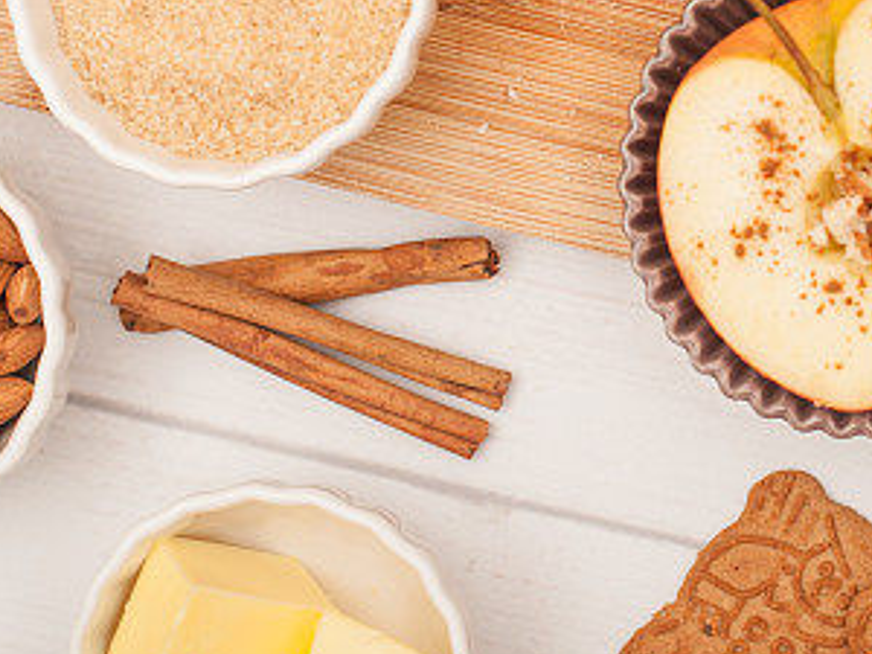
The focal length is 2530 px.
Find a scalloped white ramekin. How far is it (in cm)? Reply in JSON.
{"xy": [47, 30], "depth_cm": 47.8}
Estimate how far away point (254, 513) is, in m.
0.490
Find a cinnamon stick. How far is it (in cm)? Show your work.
Position in the image: (309, 370)
Endpoints: (114, 286), (483, 440)
Span in pixels = sqrt((483 - 114)^2 + (440 - 286)^2) = 400 px
Physical span: about 7.9 cm
Depth = focal length * physical span / span in pixels = 2530 * 7.9 / 400 = 50.0 cm
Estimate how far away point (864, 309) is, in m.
0.445
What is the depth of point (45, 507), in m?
0.512
